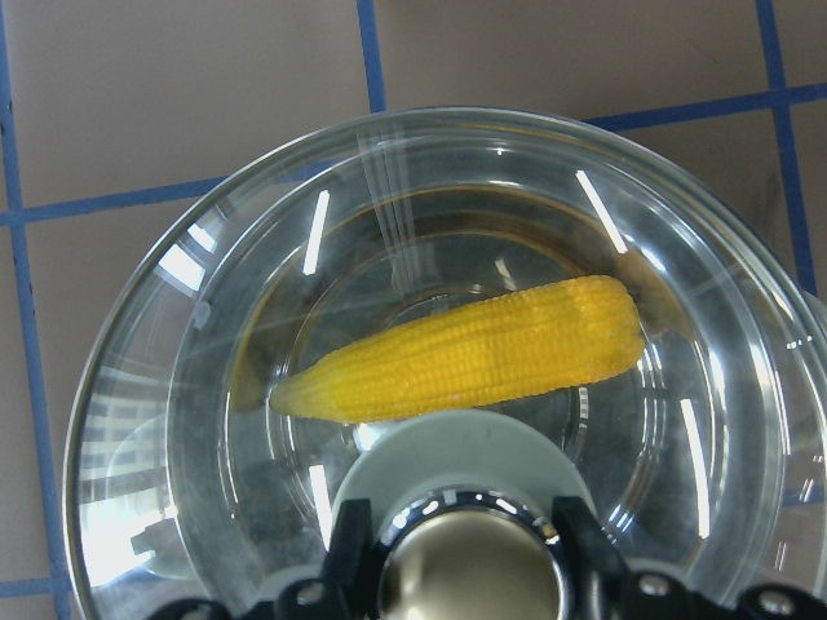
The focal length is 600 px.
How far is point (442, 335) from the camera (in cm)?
27.3
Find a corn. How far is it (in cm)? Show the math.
Position in the image: (564, 335)
Edge pixels: (271, 399), (638, 318)
Size in the image = √((638 - 271)² + (399 - 318)²) = 376 px
Real size ≈ 16.7 cm
Distance from the camera = focal length × real size / size in the image = 600 × 16.7 / 376 = 26.6 cm
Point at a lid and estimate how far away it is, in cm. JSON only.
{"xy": [385, 220], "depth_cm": 24.6}
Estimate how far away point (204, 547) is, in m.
0.23
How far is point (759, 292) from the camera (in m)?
0.19
